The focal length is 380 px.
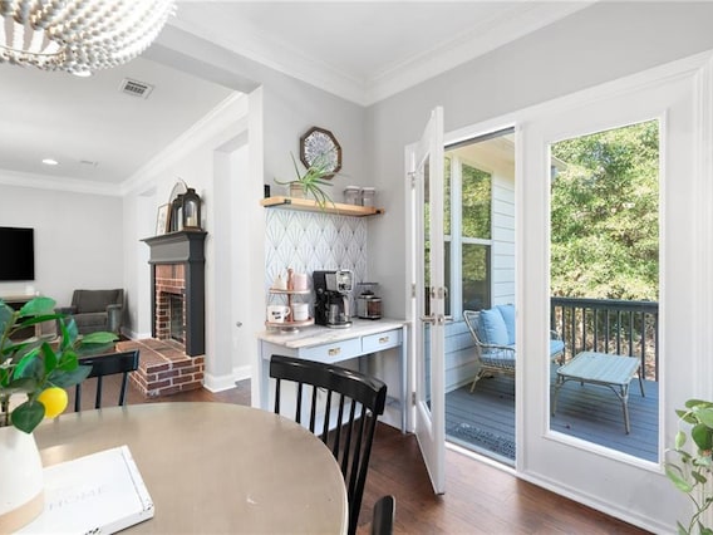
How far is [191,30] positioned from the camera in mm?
2150

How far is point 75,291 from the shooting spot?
6292mm

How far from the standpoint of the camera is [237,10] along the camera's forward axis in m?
2.15

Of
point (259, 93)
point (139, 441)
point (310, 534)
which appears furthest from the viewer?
point (259, 93)

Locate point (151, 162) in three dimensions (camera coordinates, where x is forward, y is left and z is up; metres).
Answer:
(5.11, 2.69, 1.38)

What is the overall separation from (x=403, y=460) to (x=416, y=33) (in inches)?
103

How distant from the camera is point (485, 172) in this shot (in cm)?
389

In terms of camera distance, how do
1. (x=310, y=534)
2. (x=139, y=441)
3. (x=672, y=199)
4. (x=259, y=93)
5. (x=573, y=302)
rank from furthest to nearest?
1. (x=259, y=93)
2. (x=573, y=302)
3. (x=672, y=199)
4. (x=139, y=441)
5. (x=310, y=534)

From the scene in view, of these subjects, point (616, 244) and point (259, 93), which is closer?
point (616, 244)

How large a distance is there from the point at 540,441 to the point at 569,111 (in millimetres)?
1760

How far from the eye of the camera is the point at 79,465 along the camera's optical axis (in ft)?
3.04

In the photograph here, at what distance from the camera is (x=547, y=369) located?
201 centimetres

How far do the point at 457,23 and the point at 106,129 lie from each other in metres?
3.55

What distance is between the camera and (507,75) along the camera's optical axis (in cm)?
215

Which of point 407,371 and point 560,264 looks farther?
point 407,371

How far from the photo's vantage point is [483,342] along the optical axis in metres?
3.37

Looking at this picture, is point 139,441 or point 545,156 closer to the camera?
point 139,441

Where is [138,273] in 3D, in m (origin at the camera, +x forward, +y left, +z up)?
(6.09, 3.39, -0.09)

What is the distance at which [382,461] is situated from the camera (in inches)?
90.5

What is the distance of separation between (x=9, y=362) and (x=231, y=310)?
3.28 metres

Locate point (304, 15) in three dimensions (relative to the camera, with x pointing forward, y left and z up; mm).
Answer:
(2163, 291, 1425)

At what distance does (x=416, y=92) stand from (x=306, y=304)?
1662 mm

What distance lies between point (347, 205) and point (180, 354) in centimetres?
253
